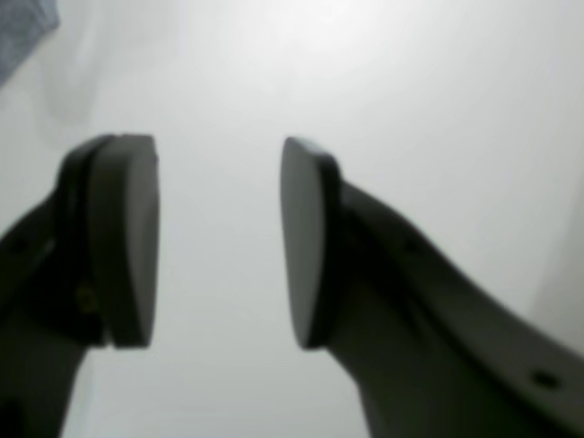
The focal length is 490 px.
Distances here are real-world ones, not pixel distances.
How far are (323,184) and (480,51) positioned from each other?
0.873 ft

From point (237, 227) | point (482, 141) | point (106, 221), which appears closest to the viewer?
point (106, 221)

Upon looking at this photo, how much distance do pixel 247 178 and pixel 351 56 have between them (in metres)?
0.087

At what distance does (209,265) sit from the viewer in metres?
0.222

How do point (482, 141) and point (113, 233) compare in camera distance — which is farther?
point (482, 141)

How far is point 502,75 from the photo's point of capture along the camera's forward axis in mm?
331

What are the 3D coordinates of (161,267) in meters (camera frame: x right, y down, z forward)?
(-0.057, 0.021, 0.208)

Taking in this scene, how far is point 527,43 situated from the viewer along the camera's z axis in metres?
0.340

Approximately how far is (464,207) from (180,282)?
193 mm

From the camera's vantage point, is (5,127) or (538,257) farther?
(538,257)

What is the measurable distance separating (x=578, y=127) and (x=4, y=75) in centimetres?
37.6

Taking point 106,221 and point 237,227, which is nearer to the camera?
point 106,221

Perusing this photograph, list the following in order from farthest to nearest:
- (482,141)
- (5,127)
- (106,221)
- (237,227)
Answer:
(482,141) → (237,227) → (5,127) → (106,221)

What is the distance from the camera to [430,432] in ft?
0.230

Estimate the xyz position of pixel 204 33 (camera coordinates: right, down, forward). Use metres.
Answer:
(-0.038, -0.080, 0.207)

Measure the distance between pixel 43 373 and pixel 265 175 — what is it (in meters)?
0.168

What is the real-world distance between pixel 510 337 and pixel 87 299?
2.56 inches

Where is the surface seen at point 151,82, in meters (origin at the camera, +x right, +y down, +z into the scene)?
(-0.058, -0.056, 0.195)

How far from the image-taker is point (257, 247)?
0.237 metres

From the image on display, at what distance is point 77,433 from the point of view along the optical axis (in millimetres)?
193

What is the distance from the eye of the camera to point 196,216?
216mm

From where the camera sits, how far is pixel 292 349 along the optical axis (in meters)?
0.257

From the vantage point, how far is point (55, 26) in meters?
0.168
